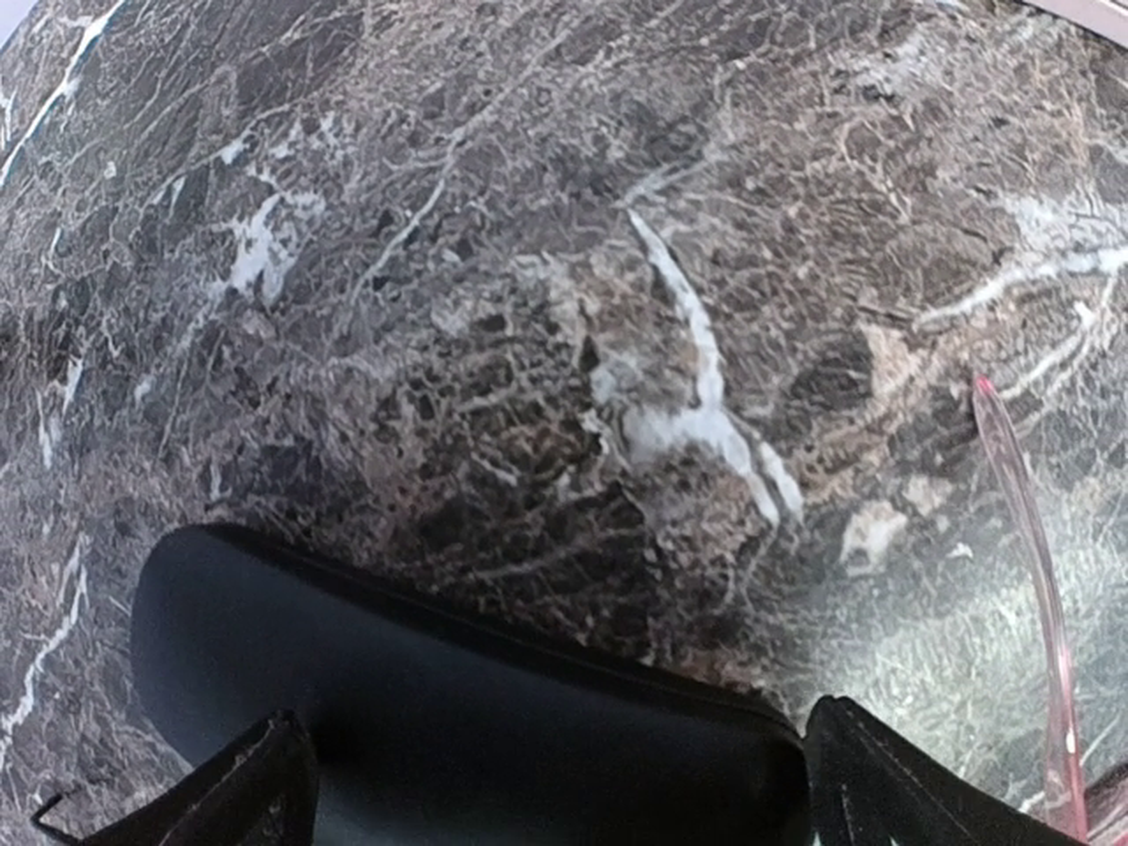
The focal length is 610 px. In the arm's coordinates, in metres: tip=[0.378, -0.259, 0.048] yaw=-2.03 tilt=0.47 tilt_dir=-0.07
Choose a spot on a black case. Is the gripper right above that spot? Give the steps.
Black case: at (441, 688)
Spot straight below the gripper: (563, 745)
Offset right in the picture ≈ -0.021 m
Offset up in the picture ≈ 0.009 m
Picture right, in the arm's axes = (cos(yaw), sin(yaw)) = (cos(-2.03), sin(-2.03)) = (-0.443, -0.896)
Picture up, in the arm's axes = (-sin(yaw), cos(yaw)) = (0.896, -0.443)
Move = offset right × picture right + offset up × picture up = -0.021 × (-0.443, -0.896) + 0.009 × (0.896, -0.443) = (0.017, 0.015) m
New position = tip + move = (0.378, -0.259) + (0.017, 0.015) = (0.395, -0.244) m
Distance to move = √(0.017² + 0.015²) = 0.023 m
Lined up (within 0.02 m)? 0.023 ≥ 0.02, so no
